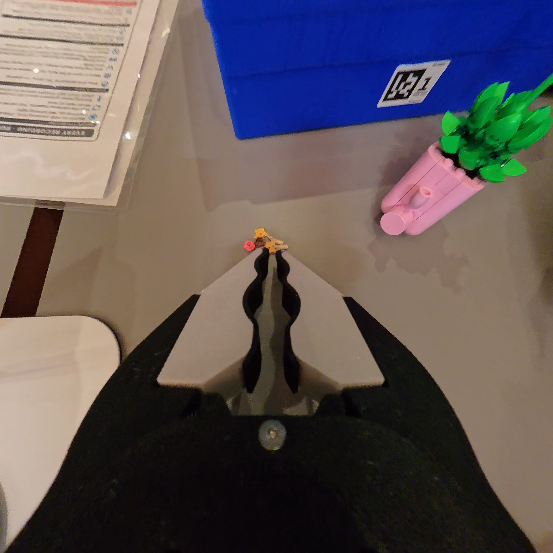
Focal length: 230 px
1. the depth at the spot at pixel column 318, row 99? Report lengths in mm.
167 mm.
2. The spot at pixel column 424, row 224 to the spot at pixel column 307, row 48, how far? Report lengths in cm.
12.5 cm.
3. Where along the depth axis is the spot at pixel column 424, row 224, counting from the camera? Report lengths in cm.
14.9 cm.
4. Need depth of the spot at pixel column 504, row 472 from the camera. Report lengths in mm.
133 mm.
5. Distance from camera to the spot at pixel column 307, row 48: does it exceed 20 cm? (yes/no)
No.
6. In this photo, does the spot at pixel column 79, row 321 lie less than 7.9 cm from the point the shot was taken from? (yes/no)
No.
